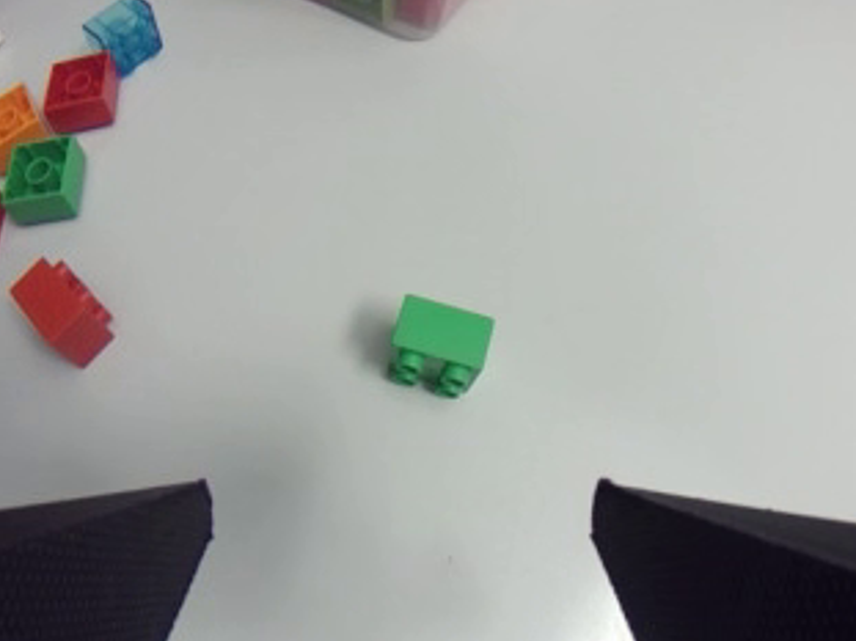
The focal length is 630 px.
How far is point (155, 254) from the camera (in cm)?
24.2
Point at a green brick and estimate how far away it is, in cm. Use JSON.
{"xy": [441, 342], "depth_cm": 20.5}
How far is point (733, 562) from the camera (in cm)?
6.2
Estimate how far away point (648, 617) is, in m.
0.08
